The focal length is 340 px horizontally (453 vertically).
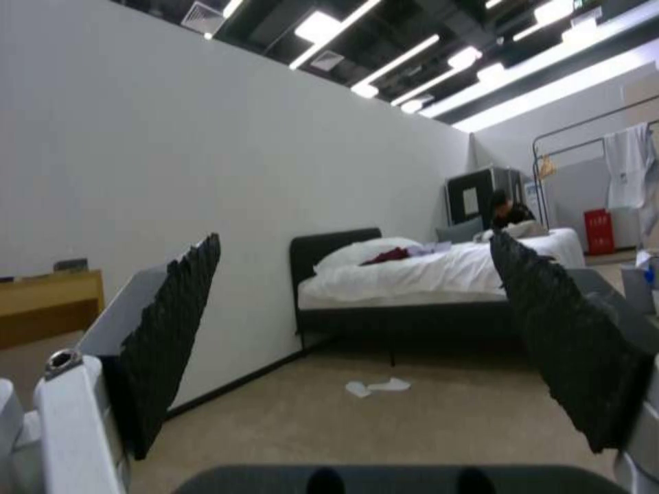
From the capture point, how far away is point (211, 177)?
254.2 cm

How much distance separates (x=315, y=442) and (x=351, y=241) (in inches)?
84.43

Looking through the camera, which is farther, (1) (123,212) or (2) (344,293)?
(2) (344,293)

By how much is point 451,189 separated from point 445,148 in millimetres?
589

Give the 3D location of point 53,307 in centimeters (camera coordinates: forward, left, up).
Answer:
(152.7, 127.7, -20.2)

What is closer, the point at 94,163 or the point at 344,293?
the point at 94,163

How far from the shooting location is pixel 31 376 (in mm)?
1698

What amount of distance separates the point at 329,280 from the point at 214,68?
5.148 ft

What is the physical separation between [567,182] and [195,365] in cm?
565.0

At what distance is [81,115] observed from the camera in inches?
77.98

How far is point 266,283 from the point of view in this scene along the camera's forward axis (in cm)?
280.3

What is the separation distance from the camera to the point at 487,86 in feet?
23.957

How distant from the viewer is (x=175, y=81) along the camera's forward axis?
94.94 inches

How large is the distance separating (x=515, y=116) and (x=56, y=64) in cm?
643.7

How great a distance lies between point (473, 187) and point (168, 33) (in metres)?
4.405

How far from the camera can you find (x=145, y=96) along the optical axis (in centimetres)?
225.1

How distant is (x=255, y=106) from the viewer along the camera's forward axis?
114.06 inches

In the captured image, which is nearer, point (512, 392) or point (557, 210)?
point (512, 392)

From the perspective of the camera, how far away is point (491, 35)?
6594 mm

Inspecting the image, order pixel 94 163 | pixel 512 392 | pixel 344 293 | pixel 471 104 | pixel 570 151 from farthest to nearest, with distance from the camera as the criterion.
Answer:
pixel 471 104 → pixel 570 151 → pixel 344 293 → pixel 94 163 → pixel 512 392

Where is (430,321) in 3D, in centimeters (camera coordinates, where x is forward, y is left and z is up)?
(211.3, -63.2, -34.6)

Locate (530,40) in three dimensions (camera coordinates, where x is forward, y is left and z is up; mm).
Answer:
(7036, -4239, 3304)

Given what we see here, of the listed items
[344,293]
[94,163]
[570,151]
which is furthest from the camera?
[570,151]
